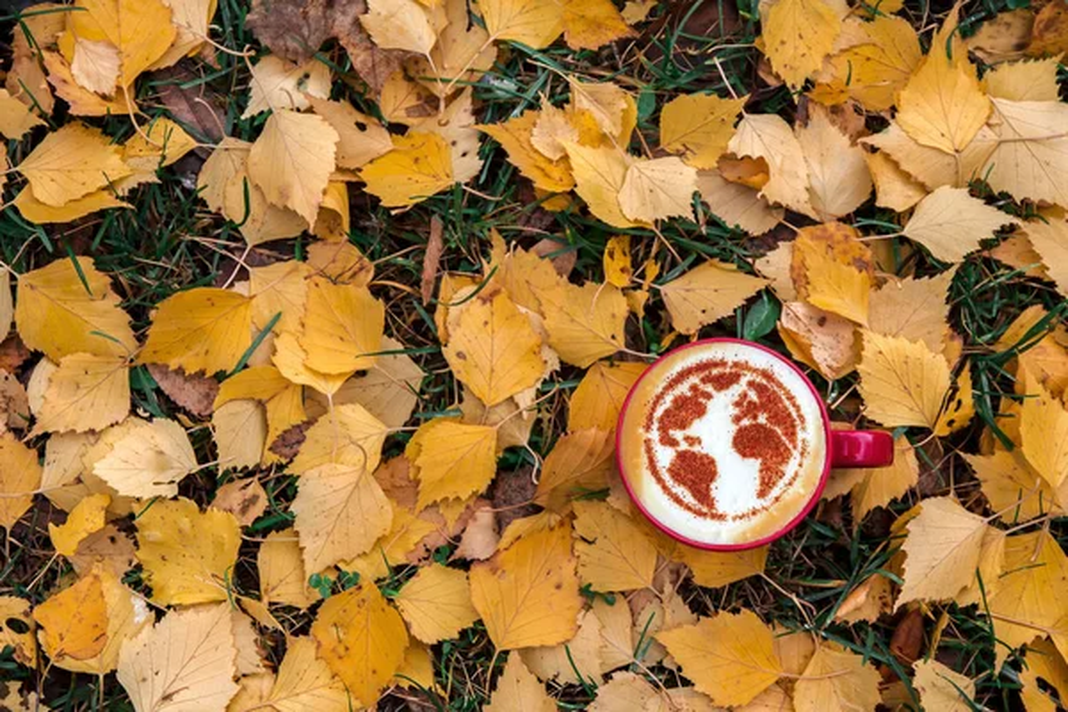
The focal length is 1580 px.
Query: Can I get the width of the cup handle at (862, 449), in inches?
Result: 0.6 in
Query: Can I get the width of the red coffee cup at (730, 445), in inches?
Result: 3.5 in
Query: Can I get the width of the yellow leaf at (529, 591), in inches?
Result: 2.0 in
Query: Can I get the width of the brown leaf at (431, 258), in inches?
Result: 0.3 in
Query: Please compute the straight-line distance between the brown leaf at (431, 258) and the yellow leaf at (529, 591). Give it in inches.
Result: 6.3 in
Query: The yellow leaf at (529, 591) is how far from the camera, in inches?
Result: 27.8 in
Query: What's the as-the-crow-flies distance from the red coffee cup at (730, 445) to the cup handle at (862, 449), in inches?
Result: 2.2 in
